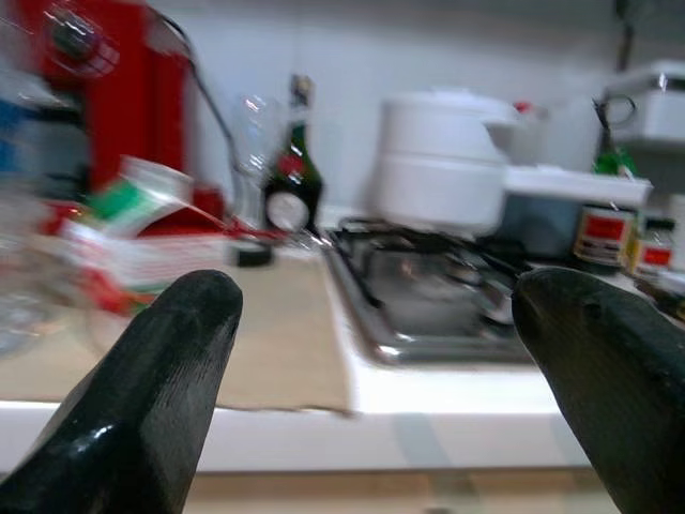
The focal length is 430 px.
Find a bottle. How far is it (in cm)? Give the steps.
Pixel: (293, 184)
Edges: (286, 230), (308, 77)
Size in the image = √((308 − 286)² + (230 − 77)²) = 155 px
True size ≈ 23.0 cm
Depth = focal length × true size / size in the image = 430 × 23.0 / 155 = 63.8 cm
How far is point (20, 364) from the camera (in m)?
0.228
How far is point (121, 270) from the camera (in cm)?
23.5
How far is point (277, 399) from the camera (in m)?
0.226
